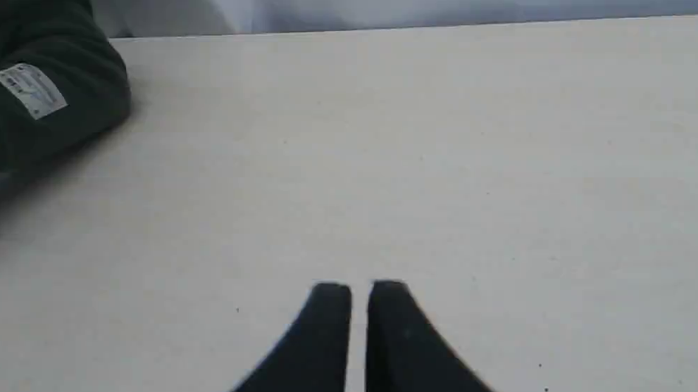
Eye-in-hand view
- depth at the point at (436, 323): 38.4 centimeters
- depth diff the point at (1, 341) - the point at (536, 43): -13.3 centimeters
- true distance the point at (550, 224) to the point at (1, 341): 40.2 centimeters
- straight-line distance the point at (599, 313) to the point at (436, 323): 9.2 centimeters
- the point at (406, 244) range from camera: 44.0 centimeters
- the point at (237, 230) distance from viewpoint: 49.7 centimeters
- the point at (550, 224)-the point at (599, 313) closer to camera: the point at (599, 313)
